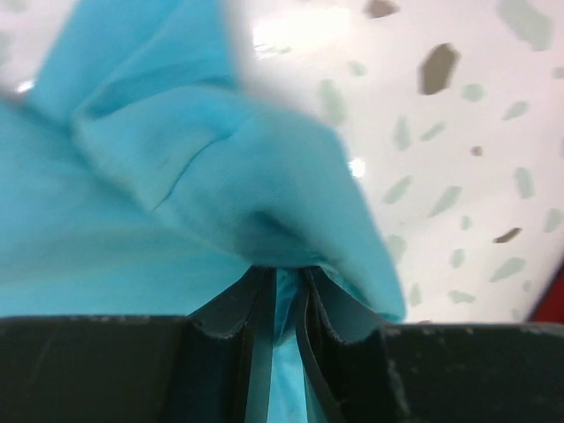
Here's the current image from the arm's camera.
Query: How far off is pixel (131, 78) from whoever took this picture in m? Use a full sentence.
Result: Pixel (131, 78) lies at roughly 0.115m from the camera.
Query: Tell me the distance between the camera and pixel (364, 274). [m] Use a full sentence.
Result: Pixel (364, 274) has a depth from the camera of 0.139m.
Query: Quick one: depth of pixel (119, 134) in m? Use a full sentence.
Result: The image puts pixel (119, 134) at a depth of 0.116m.
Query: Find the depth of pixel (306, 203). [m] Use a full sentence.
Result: The distance between the camera and pixel (306, 203) comes out to 0.125m.
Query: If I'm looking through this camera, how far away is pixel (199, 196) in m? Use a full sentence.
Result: Along the camera's viewing axis, pixel (199, 196) is 0.122m out.
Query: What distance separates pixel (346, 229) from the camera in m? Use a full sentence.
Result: From the look of it, pixel (346, 229) is 0.135m from the camera.
